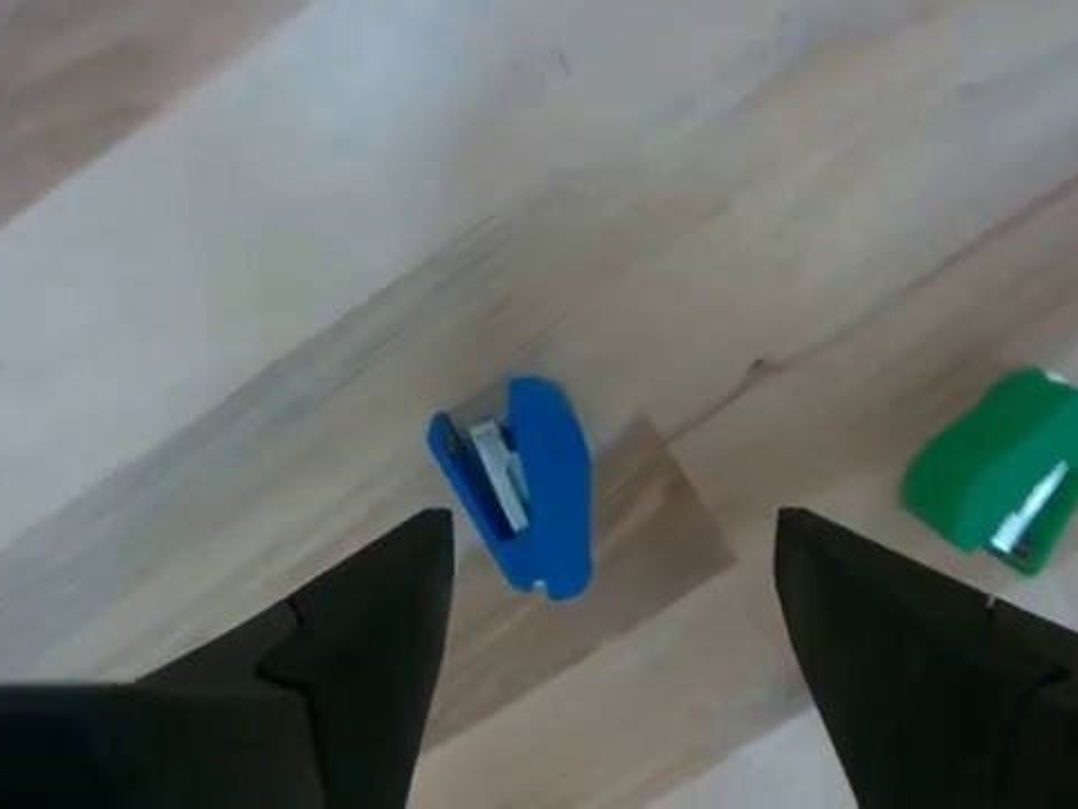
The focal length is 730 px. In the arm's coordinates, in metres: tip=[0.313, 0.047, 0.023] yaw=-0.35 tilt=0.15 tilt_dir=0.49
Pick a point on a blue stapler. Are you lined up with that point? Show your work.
Blue stapler: at (515, 461)
Where the gripper would land: (600, 496)
Gap right in the picture: about -0.015 m
Gap up in the picture: about 0.006 m
Picture right, in the arm's axes = (cos(yaw), sin(yaw)) = (cos(-0.35), sin(-0.35)) = (0.939, -0.343)
Picture up, in the arm's axes = (-sin(yaw), cos(yaw)) = (0.343, 0.939)
Move = gap right * picture right + gap up * picture up = -0.015 * (0.939, -0.343) + 0.006 * (0.343, 0.939) = (-0.012, 0.011) m
New position = tip + move = (0.313, 0.047) + (-0.012, 0.011) = (0.301, 0.058) m
Distance to move = sqrt((-0.012)^2 + 0.011^2) = 0.016 m
Lined up (within 0.02 m)? 0.016 < 0.02, so yes
